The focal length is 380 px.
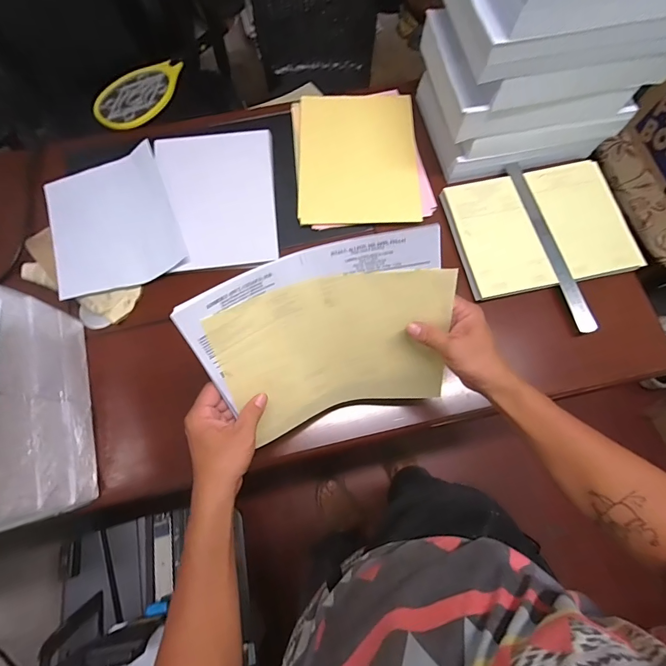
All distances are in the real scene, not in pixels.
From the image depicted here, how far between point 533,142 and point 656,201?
0.586 metres

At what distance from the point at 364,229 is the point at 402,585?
53.3cm

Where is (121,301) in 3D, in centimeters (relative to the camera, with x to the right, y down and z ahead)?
(-35.2, -5.2, 63.5)

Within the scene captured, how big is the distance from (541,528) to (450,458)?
32.9 centimetres

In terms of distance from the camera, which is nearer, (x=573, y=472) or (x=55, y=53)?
(x=573, y=472)

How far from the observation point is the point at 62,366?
0.549 m

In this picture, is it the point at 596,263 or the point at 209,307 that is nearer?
the point at 209,307

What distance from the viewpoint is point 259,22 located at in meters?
1.107

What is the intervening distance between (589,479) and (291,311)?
0.339 m

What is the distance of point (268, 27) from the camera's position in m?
1.117

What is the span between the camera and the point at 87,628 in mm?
774

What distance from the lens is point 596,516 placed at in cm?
35.6

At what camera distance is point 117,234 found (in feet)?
2.124

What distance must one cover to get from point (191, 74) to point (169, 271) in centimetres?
90.3

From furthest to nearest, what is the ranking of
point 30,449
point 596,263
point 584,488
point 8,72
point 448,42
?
point 8,72, point 596,263, point 448,42, point 30,449, point 584,488

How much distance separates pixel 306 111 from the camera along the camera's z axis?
73.1 centimetres

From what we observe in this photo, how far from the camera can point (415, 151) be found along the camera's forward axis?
2.335ft

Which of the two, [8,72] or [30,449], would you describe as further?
[8,72]

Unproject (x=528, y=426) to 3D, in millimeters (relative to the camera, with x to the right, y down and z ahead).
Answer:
(204, 97, 395)

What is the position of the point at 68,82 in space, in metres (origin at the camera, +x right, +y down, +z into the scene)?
(-0.824, -0.781, 1.186)

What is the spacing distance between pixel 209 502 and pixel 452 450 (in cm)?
107.7

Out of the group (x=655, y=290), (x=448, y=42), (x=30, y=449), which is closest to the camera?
(x=30, y=449)

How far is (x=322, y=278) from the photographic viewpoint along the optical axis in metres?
0.412
